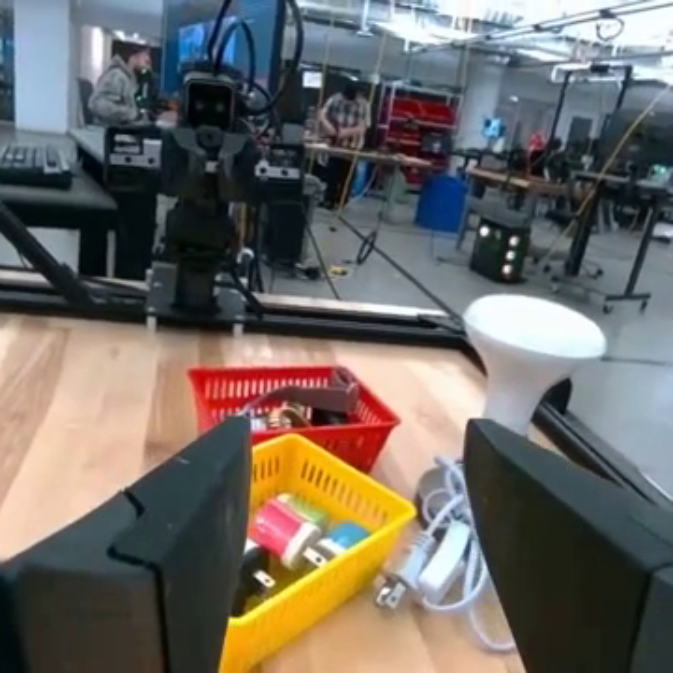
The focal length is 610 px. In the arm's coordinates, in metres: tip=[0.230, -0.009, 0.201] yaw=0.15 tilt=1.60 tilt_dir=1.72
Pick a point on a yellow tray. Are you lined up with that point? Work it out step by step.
Yellow tray: pixel (294, 468)
Going straight down, the gripper lands: below the image
Error right in the image: about 0.011 m
Error up in the image: about 0.290 m
Image right, in the arm's axes = (cos(yaw), sin(yaw)) = (cos(0.15), sin(0.15)) = (0.989, 0.149)
Image up, in the arm's axes = (-sin(yaw), cos(yaw)) = (-0.149, 0.989)
Move = error right * image right + error up * image up = 0.011 * (0.989, 0.149) + 0.290 * (-0.149, 0.989) = (-0.032, 0.288) m
Target = tip + move = (0.230, -0.009) + (-0.032, 0.288) = (0.198, 0.279) m
Length of the move = sqrt((-0.032)^2 + 0.288^2) = 0.290 m
Lined up (within 0.02 m)? 0.290 >= 0.02, so no
